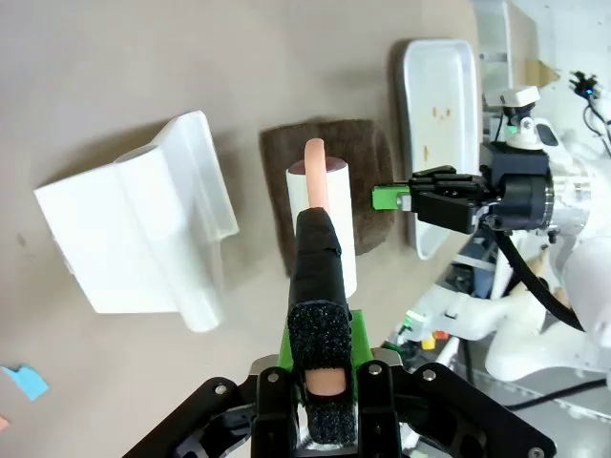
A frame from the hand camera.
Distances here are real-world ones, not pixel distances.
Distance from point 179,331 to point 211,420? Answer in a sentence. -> Between point 211,420 and point 179,331, the distance is 22.1 centimeters.
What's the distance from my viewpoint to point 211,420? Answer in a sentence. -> The photo places point 211,420 at a depth of 8.7 centimeters.
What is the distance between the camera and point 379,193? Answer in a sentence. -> Looking through the camera, point 379,193 is about 31.9 centimeters away.
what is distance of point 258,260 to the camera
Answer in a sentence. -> The camera sees point 258,260 at a depth of 33.8 centimeters.
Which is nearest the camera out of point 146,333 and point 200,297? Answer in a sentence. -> Between point 200,297 and point 146,333, the nearer to the camera turns out to be point 200,297.
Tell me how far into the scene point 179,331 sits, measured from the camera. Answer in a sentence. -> Point 179,331 appears at a camera distance of 28.7 centimeters.
